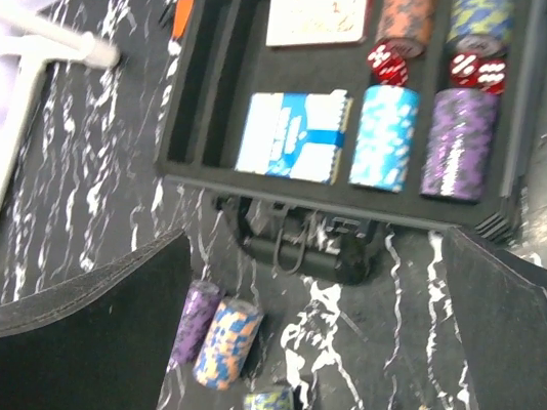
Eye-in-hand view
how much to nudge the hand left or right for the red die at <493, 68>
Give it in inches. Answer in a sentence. That's 5 inches right.
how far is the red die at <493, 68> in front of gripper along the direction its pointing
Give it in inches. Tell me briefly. Roughly 6 inches.
